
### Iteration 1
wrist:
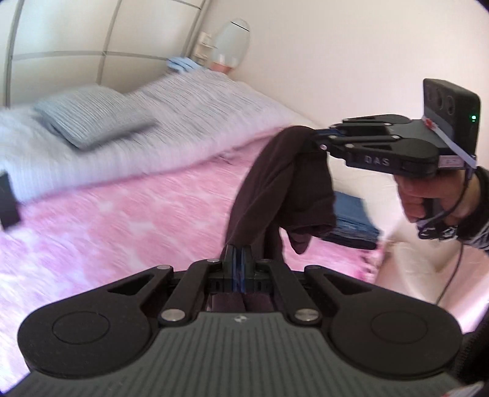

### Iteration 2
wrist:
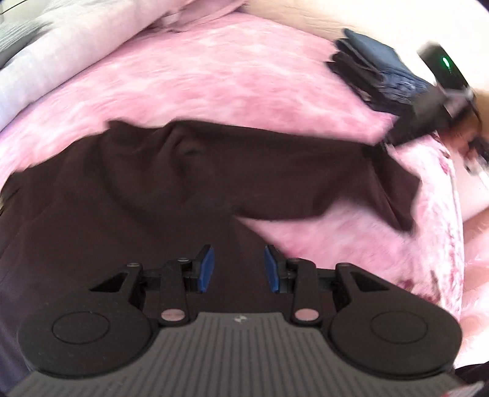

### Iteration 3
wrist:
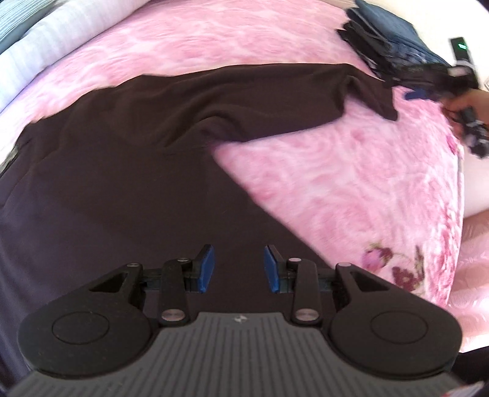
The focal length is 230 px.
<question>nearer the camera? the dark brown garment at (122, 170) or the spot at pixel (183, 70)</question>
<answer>The dark brown garment at (122, 170) is closer to the camera.</answer>
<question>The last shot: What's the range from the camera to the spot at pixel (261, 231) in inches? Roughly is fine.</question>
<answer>Roughly 9 inches.</answer>
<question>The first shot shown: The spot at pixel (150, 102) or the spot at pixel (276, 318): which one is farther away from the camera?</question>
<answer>The spot at pixel (150, 102), it's more distant.</answer>
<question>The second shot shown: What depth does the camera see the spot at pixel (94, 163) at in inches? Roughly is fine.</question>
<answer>9 inches, roughly.</answer>
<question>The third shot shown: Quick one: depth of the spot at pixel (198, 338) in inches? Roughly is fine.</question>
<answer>It's 2 inches away.</answer>
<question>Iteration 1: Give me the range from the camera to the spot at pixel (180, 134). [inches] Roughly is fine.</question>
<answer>Close to 32 inches.</answer>
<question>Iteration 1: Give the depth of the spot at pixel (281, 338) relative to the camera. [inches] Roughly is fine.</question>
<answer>I'd estimate 2 inches.</answer>
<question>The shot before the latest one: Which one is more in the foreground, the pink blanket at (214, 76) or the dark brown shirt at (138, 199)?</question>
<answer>The dark brown shirt is closer.</answer>
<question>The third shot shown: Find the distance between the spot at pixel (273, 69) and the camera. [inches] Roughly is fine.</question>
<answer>12 inches, roughly.</answer>
